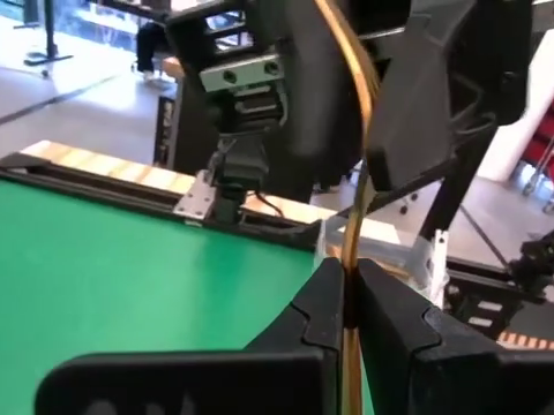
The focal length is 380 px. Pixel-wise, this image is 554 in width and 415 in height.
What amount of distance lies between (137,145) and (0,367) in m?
2.798

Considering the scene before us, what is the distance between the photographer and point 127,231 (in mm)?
610

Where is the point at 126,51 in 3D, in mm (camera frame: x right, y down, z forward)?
(-1741, -1826, 4562)

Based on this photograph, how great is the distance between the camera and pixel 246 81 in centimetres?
15.3

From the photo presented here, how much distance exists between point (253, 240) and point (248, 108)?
0.514 m

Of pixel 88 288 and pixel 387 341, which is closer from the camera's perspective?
pixel 387 341

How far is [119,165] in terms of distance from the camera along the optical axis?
789mm

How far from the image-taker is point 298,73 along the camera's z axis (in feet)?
0.437

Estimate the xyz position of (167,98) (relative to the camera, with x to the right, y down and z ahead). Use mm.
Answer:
(-732, -741, 2634)

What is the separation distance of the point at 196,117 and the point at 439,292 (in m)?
1.514

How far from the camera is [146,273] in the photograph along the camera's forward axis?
0.535 m

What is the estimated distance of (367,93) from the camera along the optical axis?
3.83 inches

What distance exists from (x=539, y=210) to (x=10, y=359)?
4.741 metres

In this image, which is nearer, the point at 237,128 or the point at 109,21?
the point at 237,128

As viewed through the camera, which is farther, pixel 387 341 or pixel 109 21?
pixel 109 21

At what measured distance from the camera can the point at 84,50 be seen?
4.538m

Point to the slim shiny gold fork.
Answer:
(365, 110)

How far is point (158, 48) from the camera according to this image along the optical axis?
4.295m
